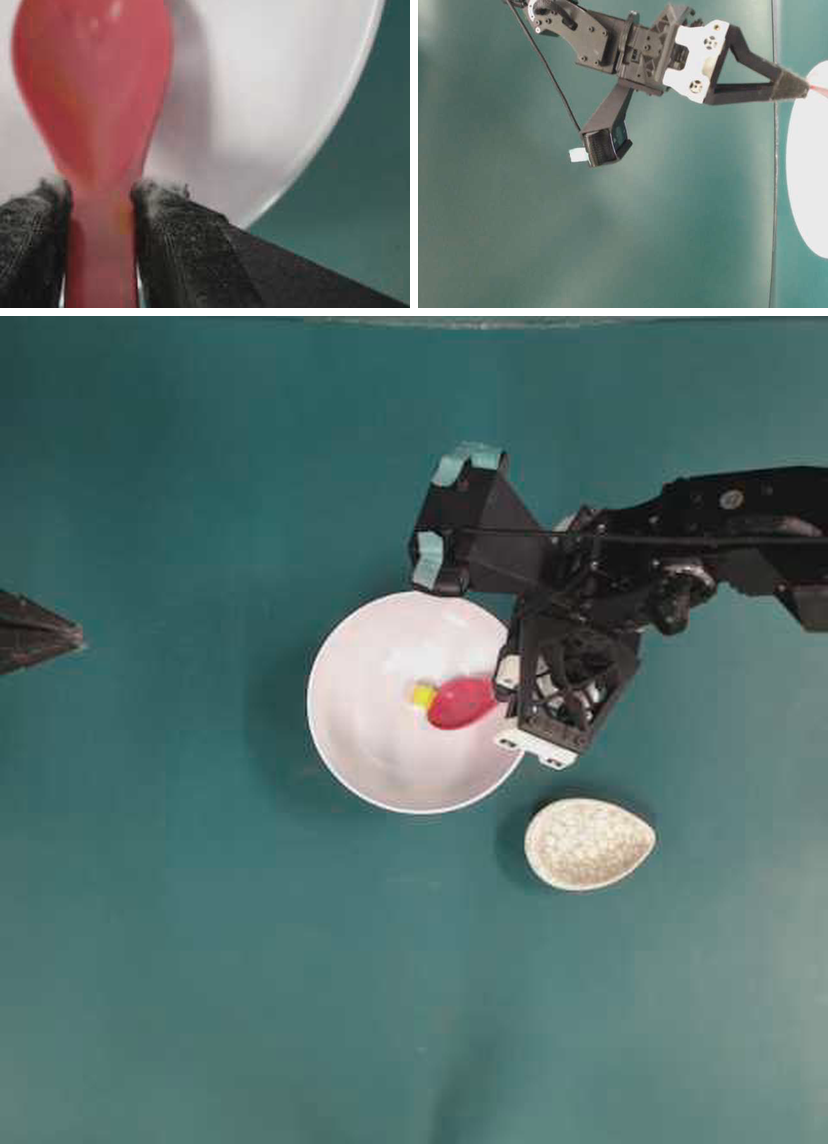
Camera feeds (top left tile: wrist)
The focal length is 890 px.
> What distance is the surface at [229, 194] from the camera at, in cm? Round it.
Roughly 18 cm from the viewpoint.
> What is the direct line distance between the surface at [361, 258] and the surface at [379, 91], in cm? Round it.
About 5 cm, straight-line.
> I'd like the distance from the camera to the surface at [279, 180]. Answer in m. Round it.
Maybe 0.17 m.
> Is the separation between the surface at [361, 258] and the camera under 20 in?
yes
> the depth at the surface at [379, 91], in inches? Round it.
Approximately 9 in.
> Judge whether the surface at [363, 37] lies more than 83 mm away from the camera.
yes
